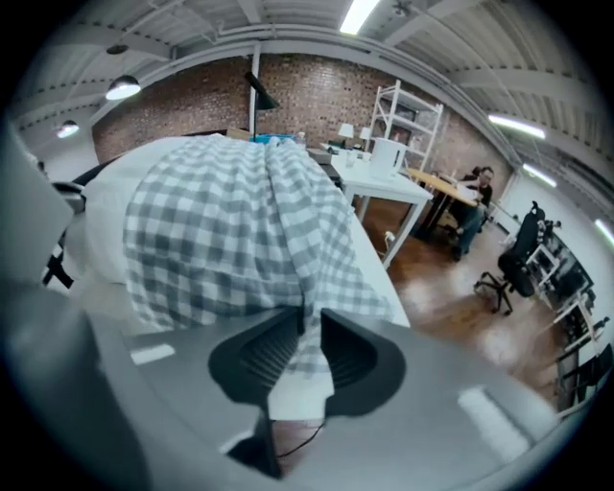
i need the depth for pixel <325, 121>
[metres]
Answer: Its depth is about 2.2 metres.
Need depth of pixel <334, 122> from the camera. [metres]
Answer: I'd estimate 2.2 metres.
Depth check: which is nearer the camera, pixel <424, 180> or pixel <290, 116>?
Answer: Pixel <424, 180> is closer to the camera.
Pixel <272, 133> is how far from the camera, in metres?
Answer: Around 2.3 metres.
what is distance of pixel <419, 143> to the camera
[metres]
Answer: Depth: 1.9 metres.
From the camera's point of view, is pixel <225, 124> more than 4.1 metres away? (Y/N)
Answer: N.
How far are pixel <325, 121> and pixel <290, 116> from each other, in metres?
Answer: Best guess: 0.6 metres.
